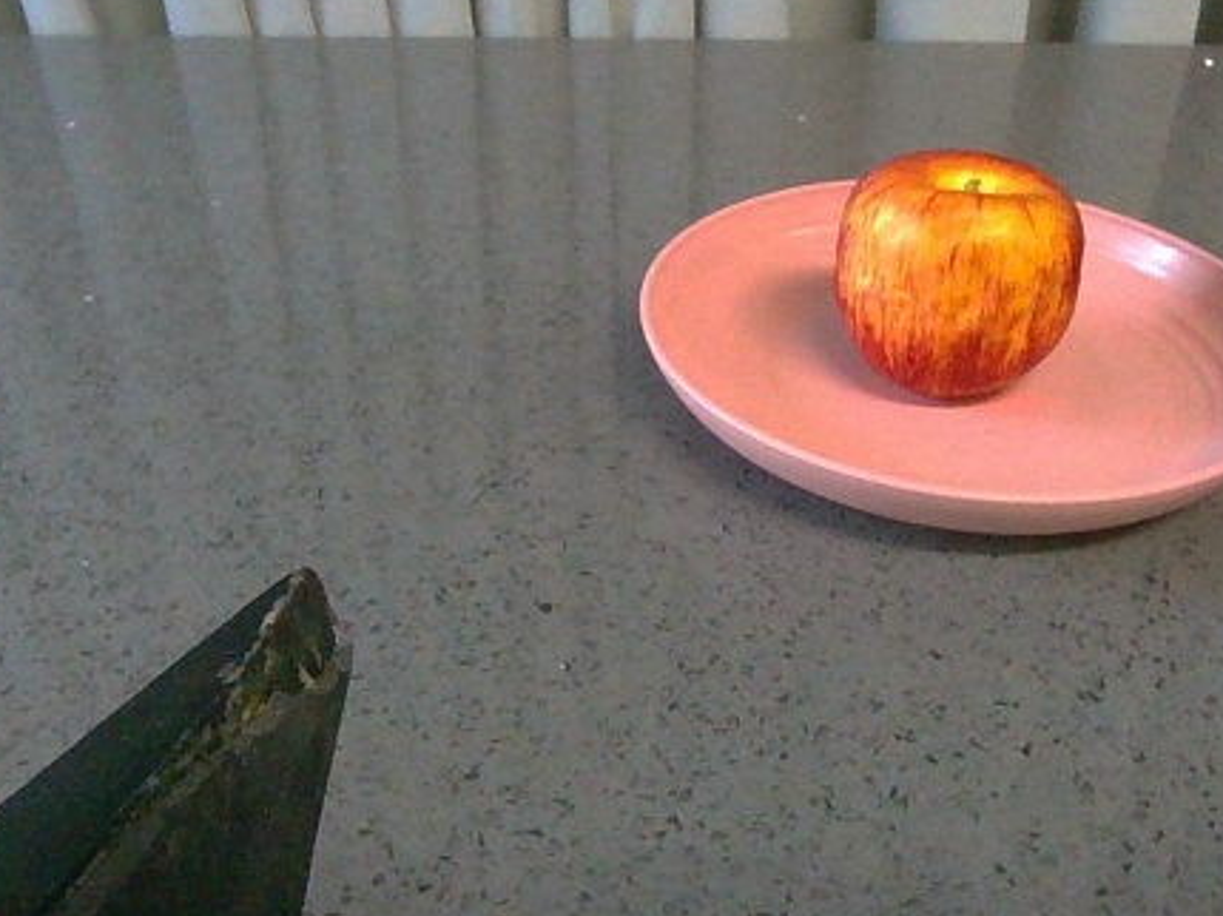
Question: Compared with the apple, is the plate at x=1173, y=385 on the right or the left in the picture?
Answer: right

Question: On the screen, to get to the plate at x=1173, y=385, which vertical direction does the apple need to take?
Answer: down

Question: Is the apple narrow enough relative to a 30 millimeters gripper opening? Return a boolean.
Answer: false

